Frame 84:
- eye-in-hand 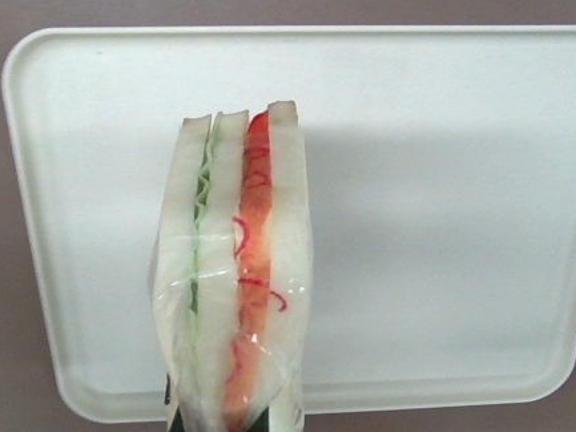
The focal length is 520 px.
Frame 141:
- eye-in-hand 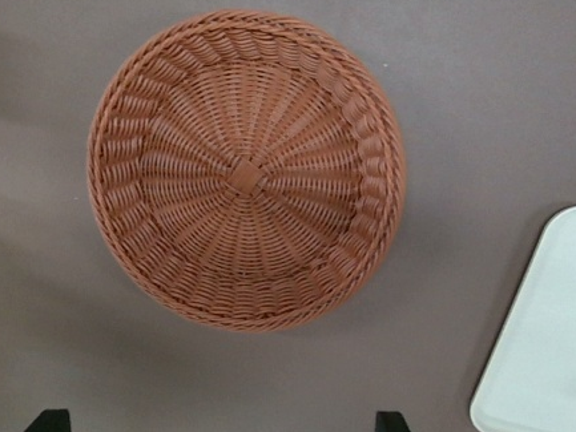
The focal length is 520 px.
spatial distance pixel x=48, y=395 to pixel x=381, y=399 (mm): 404
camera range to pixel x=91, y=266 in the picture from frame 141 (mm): 564
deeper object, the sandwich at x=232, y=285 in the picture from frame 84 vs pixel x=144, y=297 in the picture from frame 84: pixel x=144, y=297 in the picture from frame 84
